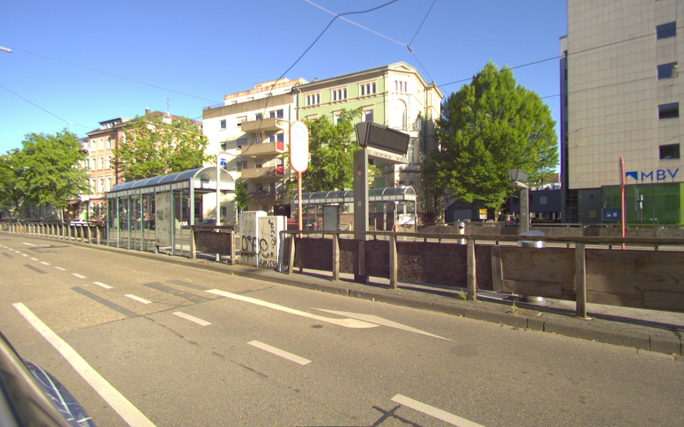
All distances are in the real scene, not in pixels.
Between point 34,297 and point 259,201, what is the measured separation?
34729mm

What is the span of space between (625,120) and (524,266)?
35.5m

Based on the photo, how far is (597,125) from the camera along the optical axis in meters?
32.4

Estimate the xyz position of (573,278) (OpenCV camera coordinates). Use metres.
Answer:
(3.11, 0.84, 4.67)

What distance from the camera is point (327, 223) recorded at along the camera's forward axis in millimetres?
23295

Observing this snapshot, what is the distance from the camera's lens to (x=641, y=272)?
425 cm

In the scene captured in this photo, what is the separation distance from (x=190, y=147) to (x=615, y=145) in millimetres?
47661

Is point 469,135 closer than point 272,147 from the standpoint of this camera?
Yes

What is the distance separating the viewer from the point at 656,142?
29731 mm

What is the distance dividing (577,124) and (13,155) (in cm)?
8427

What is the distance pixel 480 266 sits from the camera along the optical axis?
541 centimetres

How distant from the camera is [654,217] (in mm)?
26377

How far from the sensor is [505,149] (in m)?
28.0

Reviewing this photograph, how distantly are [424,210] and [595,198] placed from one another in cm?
1576

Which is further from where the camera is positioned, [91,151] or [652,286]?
[91,151]

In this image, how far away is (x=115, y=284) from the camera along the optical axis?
8.04 metres

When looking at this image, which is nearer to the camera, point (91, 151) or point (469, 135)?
point (469, 135)

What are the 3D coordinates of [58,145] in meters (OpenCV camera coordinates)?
(-44.20, -10.33, 56.44)

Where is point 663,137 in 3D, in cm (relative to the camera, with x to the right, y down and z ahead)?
(2706, -604, 2944)

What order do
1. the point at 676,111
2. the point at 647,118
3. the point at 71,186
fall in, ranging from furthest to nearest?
1. the point at 71,186
2. the point at 676,111
3. the point at 647,118

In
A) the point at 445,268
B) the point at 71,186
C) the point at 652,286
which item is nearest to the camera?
the point at 652,286

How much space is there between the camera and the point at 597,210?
32553 mm

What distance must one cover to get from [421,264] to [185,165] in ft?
135
